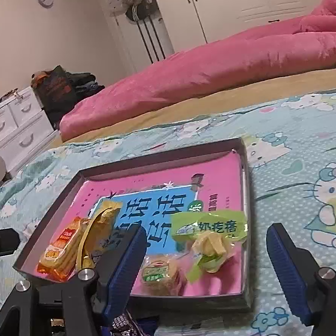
[request] From the camera's point of view, which is nearer: the tray at column 247, row 224 or the pink quilt at column 268, row 54? Tell me briefly.
[reply] Should be the tray.
[request] I need to know if the round biscuit pack at column 160, row 275 is closer than 0.4 m to the camera.
[reply] Yes.
[request] For the log: distance between the tray at column 247, row 224 and the green-labelled pack at column 211, row 235? Tell me briefly.
[reply] Approximately 0.044 m.
[request] Determine the additional camera distance of point column 276, row 12 over the green-labelled pack at column 211, row 235. Tell me briefly.
[reply] Around 1.732 m, I think.
